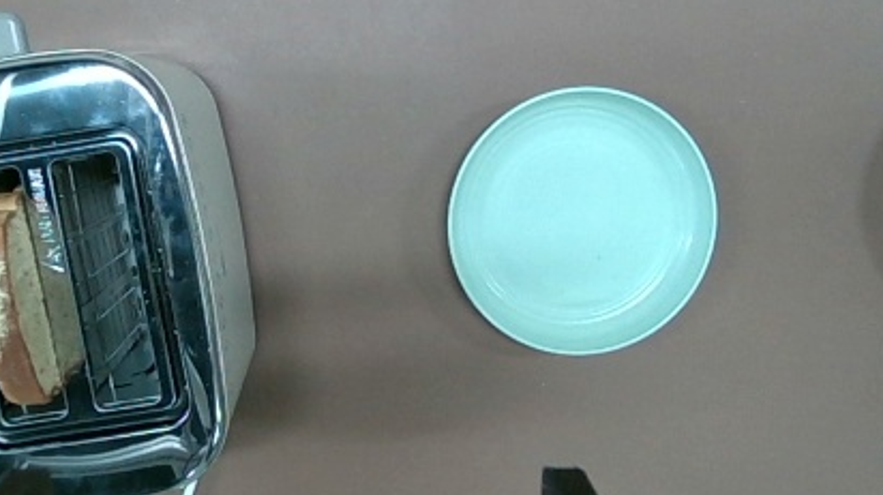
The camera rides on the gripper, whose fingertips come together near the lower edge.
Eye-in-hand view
Along the tool axis, the toaster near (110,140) sits beyond the tool tip by 27.4 centimetres.
To line up with the toaster, the gripper must shift left.
Seen from the hand camera, aiming at the toaster calls for a shift up.
